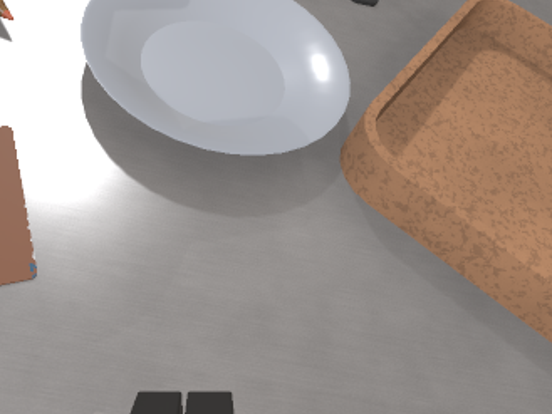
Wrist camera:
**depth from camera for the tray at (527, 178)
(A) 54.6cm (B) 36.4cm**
B

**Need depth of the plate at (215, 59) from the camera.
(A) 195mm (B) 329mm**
B

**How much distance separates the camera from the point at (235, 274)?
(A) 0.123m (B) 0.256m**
B

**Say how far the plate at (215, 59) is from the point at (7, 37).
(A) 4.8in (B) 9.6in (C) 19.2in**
A

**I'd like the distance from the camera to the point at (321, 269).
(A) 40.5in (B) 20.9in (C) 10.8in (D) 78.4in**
C

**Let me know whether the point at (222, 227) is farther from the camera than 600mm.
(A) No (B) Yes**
A

